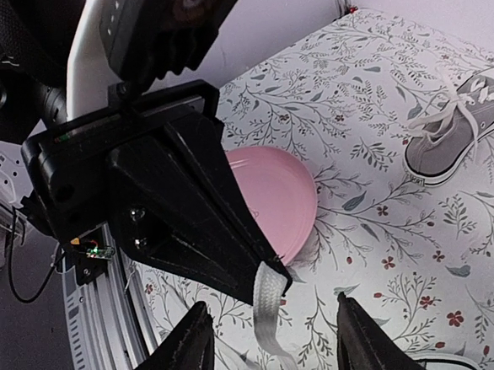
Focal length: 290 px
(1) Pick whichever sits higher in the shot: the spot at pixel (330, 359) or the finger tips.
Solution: the finger tips
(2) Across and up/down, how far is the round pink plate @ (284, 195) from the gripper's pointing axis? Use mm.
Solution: 17 mm right / 98 mm down
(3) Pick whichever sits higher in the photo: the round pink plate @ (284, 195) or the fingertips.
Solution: the round pink plate @ (284, 195)
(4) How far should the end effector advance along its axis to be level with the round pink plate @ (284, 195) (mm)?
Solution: approximately 247 mm
